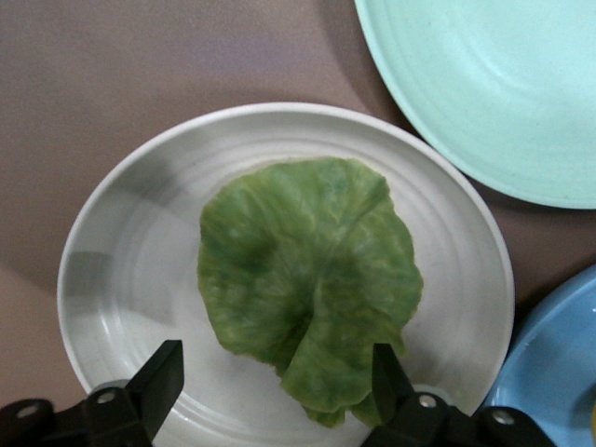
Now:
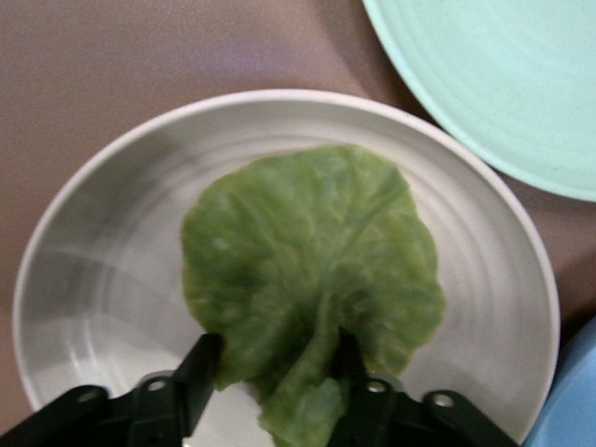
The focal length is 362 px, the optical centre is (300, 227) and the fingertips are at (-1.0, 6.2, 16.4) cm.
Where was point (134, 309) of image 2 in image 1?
[154, 285]
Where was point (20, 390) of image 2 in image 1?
[63, 350]
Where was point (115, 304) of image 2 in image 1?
[139, 280]
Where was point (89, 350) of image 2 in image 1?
[117, 320]
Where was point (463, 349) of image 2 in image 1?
[438, 322]
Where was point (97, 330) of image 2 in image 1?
[123, 303]
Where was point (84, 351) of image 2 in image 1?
[112, 321]
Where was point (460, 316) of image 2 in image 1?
[436, 293]
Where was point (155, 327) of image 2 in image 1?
[171, 301]
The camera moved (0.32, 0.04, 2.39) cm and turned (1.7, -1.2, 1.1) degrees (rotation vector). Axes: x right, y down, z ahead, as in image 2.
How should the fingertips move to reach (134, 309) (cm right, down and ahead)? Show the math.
In image 1: (154, 285)
Lens distortion: small
Without the rotation = (154, 285) rotated by (-1.7, 1.2, -1.1) degrees = (163, 298)
Parallax in x = 163 - 134 = 29 px
Pixels from centre = 163 - 300 = -137 px
Depth = (focal length * move right - pixels from centre * move ahead) / parallax = (362 * 0.32 - (-137) * 2.39) / 29 = (115.84 - (-327.43)) / 29 = 443.27 / 29 = 15.3 cm
Right of the camera = (x - centre x) * depth / focal length = (134 - 300) * 15.3 / 362 = -7.0 cm
Down from the camera = (y - centre y) * depth / focal length = (309 - 227) * 15.3 / 362 = 3.5 cm
Offset = (right, down, depth) - fingertips = (-7.0, 3.5, 15.3) - (-1.0, 6.2, 16.4) = (-6.0, -2.7, -1.1) cm
Between the fingers? no
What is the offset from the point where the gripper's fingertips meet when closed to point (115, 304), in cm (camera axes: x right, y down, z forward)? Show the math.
In image 1: (139, 280)
Lens distortion: small
Without the rotation = (139, 280) rotated by (-1.7, 1.2, -1.1) degrees = (148, 293)
Parallax in x = 148 - 115 = 33 px
Pixels from centre = 148 - 300 = -152 px
Depth = (focal length * move right - pixels from centre * move ahead) / parallax = (362 * 0.32 - (-152) * 2.39) / 33 = (115.84 - (-363.28)) / 33 = 479.12 / 33 = 14.5 cm
Right of the camera = (x - centre x) * depth / focal length = (115 - 300) * 14.5 / 362 = -7.4 cm
Down from the camera = (y - centre y) * depth / focal length = (304 - 227) * 14.5 / 362 = 3.1 cm
Offset = (right, down, depth) - fingertips = (-7.4, 3.1, 14.5) - (-1.0, 6.2, 16.4) = (-6.4, -3.1, -1.9) cm
Between the fingers? no
